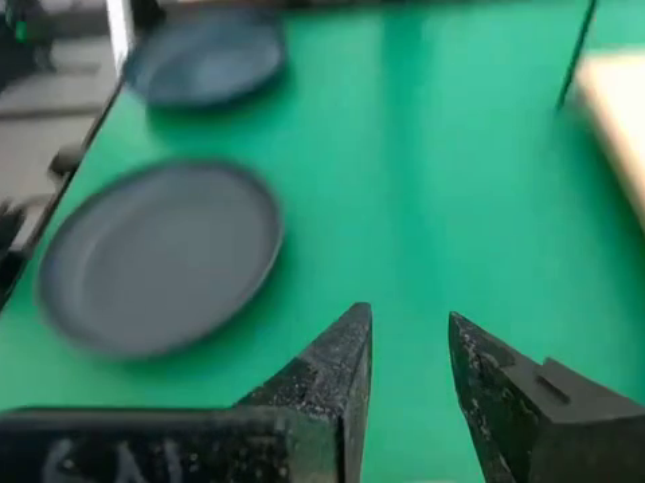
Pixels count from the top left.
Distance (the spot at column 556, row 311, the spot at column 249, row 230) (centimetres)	24.3
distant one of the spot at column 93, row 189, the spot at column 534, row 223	spot at column 93, row 189
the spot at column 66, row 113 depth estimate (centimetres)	55.9
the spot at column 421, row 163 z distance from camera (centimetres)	39.5
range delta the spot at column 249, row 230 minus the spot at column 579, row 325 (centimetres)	8.7
